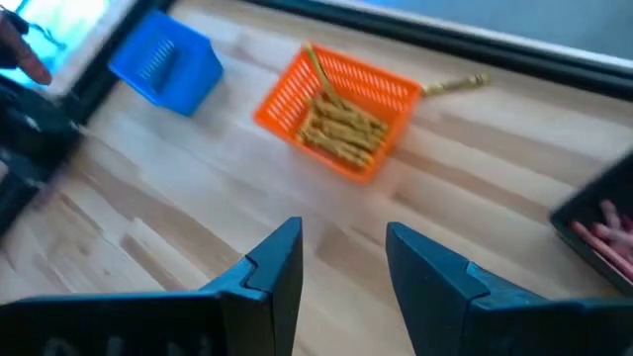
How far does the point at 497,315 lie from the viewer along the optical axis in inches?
2.06

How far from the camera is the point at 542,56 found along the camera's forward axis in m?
0.326

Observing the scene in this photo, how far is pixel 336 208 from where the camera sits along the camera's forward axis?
13.95 inches

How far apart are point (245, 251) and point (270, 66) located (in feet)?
0.844

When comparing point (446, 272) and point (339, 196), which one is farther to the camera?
point (339, 196)

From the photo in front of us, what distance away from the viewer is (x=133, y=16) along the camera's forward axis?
581 millimetres

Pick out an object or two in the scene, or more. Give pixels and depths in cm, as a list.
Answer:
- orange basket (340, 99): 38.7 cm

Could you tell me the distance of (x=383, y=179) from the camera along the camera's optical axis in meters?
0.348

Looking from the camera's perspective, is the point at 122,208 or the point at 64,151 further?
the point at 64,151

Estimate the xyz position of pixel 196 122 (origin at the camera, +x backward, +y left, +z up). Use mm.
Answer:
(-464, 182, 82)

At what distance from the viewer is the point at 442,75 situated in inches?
14.42

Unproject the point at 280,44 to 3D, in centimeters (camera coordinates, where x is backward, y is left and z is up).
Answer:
(-46.2, 6.0, 19.5)

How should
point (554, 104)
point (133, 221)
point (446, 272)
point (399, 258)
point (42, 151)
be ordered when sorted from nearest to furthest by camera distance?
point (446, 272) → point (399, 258) → point (554, 104) → point (133, 221) → point (42, 151)

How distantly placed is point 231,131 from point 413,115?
0.239 meters

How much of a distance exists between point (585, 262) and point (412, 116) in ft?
0.680

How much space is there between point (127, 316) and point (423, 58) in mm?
406

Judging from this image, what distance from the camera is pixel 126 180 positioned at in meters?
0.470

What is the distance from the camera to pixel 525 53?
333mm
